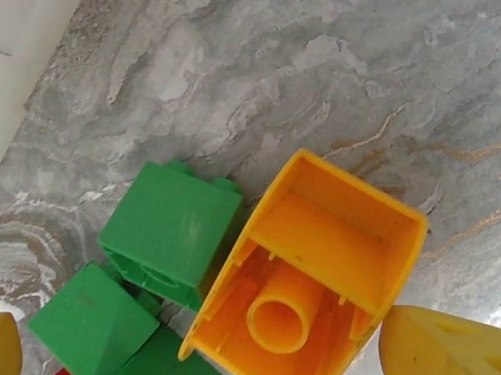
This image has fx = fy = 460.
Which way, left or right in the camera's view, would the orange lego at 319,264 move if kicked on the side turned toward the square green brick at 168,236? Return JSON. -> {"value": "right"}
Copying the photo's arrangement of the orange lego at 319,264 and the square green brick at 168,236 onto a shelf, which side would the orange lego at 319,264 occupy, left or right? Return JSON. -> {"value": "right"}
